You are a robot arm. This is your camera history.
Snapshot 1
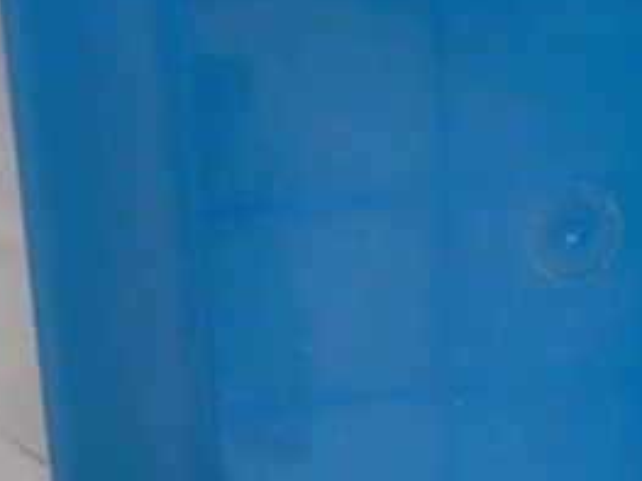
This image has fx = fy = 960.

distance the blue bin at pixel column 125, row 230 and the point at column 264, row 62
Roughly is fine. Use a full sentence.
In the real scene, the blue bin at pixel column 125, row 230 and the point at column 264, row 62 are separated by 11 cm, point to point.
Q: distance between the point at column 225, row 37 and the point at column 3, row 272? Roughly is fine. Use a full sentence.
The segment joining the point at column 225, row 37 and the point at column 3, row 272 has a length of 5 cm.
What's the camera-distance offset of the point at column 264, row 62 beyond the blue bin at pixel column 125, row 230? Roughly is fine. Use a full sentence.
Measured from the camera, the point at column 264, row 62 sits behind the blue bin at pixel column 125, row 230 by 10 cm.
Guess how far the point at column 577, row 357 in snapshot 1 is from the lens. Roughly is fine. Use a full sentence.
The point at column 577, row 357 in snapshot 1 has a depth from the camera of 17 cm.
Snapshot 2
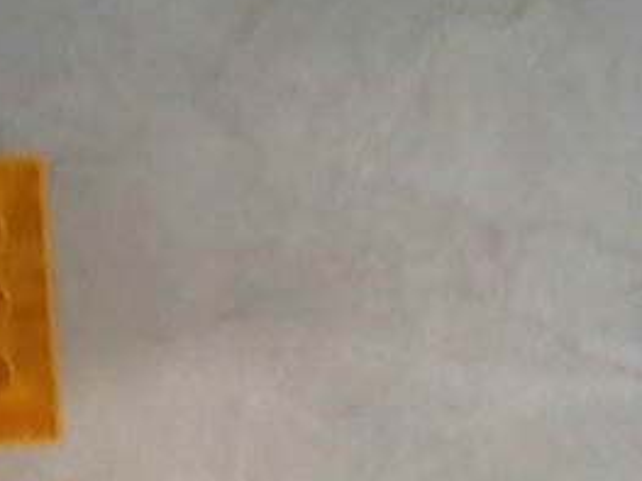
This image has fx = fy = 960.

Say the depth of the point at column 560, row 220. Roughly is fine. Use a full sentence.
Judging by eye, the point at column 560, row 220 is 27 cm from the camera.
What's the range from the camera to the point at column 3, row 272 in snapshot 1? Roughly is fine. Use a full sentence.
Judging by eye, the point at column 3, row 272 in snapshot 1 is 15 cm from the camera.
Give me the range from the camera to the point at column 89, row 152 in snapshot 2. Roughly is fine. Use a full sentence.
The depth of the point at column 89, row 152 in snapshot 2 is 24 cm.
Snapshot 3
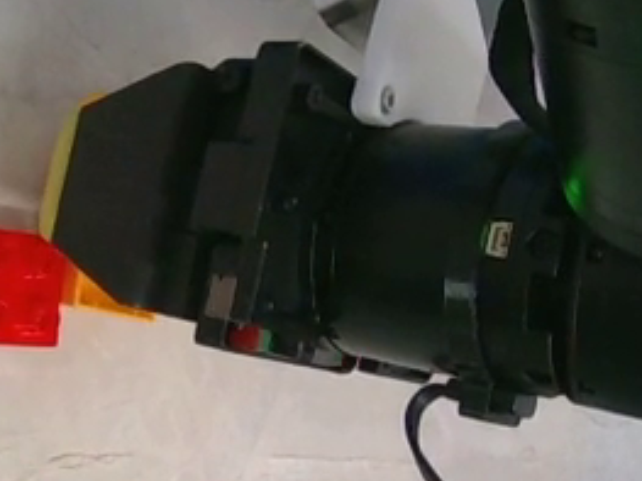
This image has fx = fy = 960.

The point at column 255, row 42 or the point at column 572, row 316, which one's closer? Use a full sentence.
Between the point at column 572, row 316 and the point at column 255, row 42, the one that comes first in depth is the point at column 572, row 316.
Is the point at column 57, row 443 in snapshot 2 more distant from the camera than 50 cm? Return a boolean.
false
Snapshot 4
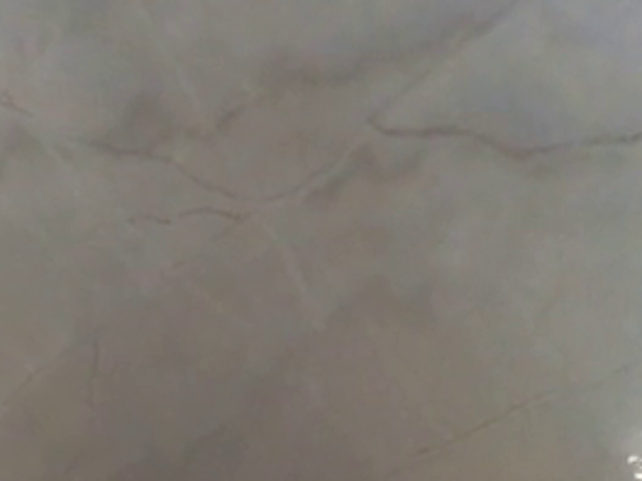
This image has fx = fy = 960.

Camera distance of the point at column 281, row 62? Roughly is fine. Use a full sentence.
The estimated depth of the point at column 281, row 62 from the camera is 8 cm.
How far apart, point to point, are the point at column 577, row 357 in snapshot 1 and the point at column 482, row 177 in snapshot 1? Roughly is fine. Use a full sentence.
The direct distance between the point at column 577, row 357 in snapshot 1 and the point at column 482, row 177 in snapshot 1 works out to 4 cm.
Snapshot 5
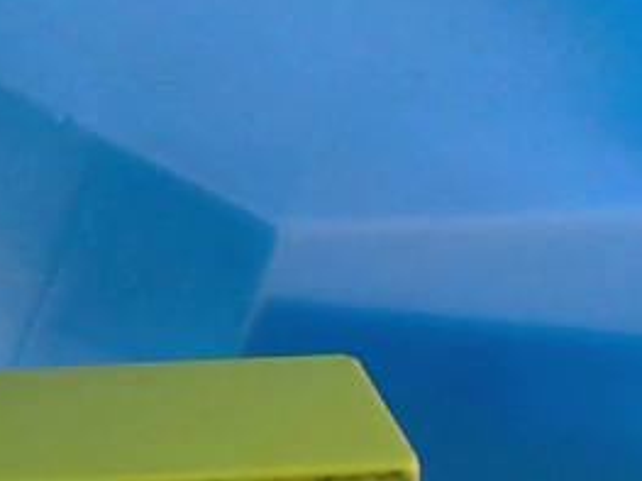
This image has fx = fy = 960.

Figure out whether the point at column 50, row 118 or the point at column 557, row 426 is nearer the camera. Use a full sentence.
In this photo, of the point at column 557, row 426 and the point at column 50, row 118, the one closer to the camera is the point at column 557, row 426.
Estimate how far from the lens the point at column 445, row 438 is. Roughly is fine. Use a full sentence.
Judging by eye, the point at column 445, row 438 is 15 cm from the camera.
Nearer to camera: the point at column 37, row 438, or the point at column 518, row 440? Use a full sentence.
The nearer to the camera, of the point at column 37, row 438 and the point at column 518, row 440, is the point at column 37, row 438.
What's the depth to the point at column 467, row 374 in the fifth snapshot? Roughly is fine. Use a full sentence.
Relative to the camera, the point at column 467, row 374 in the fifth snapshot sits at a depth of 15 cm.
